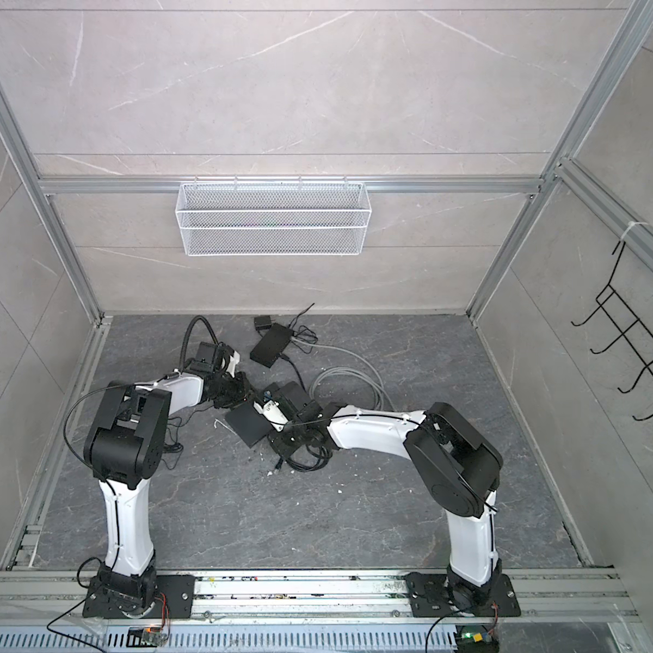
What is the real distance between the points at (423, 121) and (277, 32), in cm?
35.3
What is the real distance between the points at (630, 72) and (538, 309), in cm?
49.8
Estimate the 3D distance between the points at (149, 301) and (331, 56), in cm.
79.8
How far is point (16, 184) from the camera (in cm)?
89.0
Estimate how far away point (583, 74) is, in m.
0.791
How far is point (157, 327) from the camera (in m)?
1.214
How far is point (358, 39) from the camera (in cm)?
73.7
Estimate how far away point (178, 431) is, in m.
0.975
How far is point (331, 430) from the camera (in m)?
0.686
